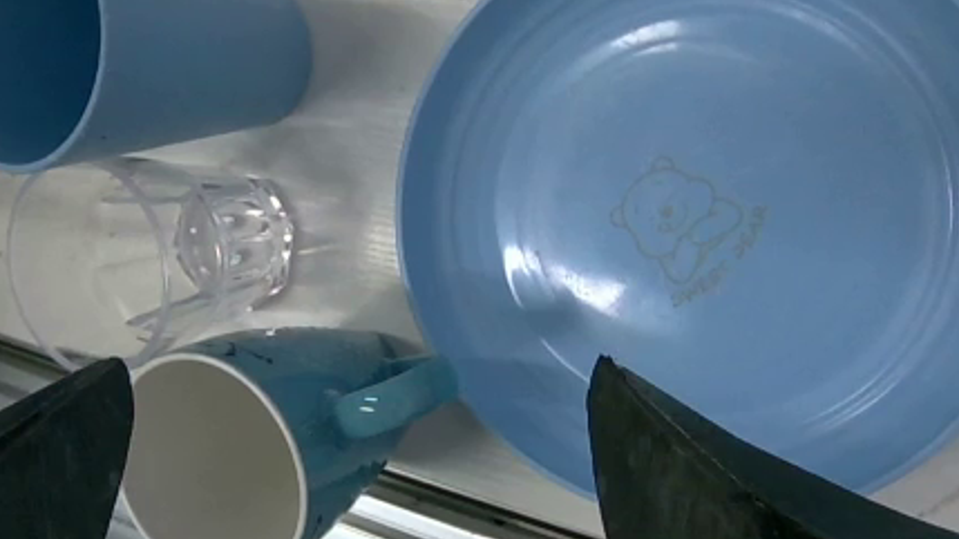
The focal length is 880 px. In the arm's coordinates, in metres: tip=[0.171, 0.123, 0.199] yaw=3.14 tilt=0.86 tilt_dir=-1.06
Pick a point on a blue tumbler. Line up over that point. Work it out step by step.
Blue tumbler: pixel (83, 41)
Spot straight below the gripper: (641, 252)
Error right in the image ≈ -0.195 m
Error up in the image ≈ 0.077 m
Image right, in the arm's axes = (cos(yaw), sin(yaw)) = (cos(3.14), sin(3.14)) = (-1.000, 0.002)
Image up, in the arm's axes = (-sin(yaw), cos(yaw)) = (-0.002, -1.000)
Move = error right * image right + error up * image up = -0.195 * (-1.000, 0.002) + 0.077 * (-0.002, -1.000) = (0.195, -0.077) m
New position = tip + move = (0.171, 0.123) + (0.195, -0.077) = (0.366, 0.046) m
Length of the move = sqrt(0.195^2 + (-0.077)^2) = 0.210 m
Lined up to begin with (within 0.02 m)? 0.210 >= 0.02, so no
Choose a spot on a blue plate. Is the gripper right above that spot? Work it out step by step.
Blue plate: pixel (723, 153)
Spot straight below the gripper: (641, 252)
Error right in the image ≈ 0.025 m
Error up in the image ≈ 0.035 m
Image right, in the arm's axes = (cos(yaw), sin(yaw)) = (cos(3.14), sin(3.14)) = (-1.000, 0.002)
Image up, in the arm's axes = (-sin(yaw), cos(yaw)) = (-0.002, -1.000)
Move = error right * image right + error up * image up = 0.025 * (-1.000, 0.002) + 0.035 * (-0.002, -1.000) = (-0.025, -0.035) m
New position = tip + move = (0.171, 0.123) + (-0.025, -0.035) = (0.146, 0.088) m
Length of the move = sqrt((-0.025)^2 + (-0.035)^2) = 0.043 m
Lined up (within 0.02 m)? 0.043 >= 0.02, so no
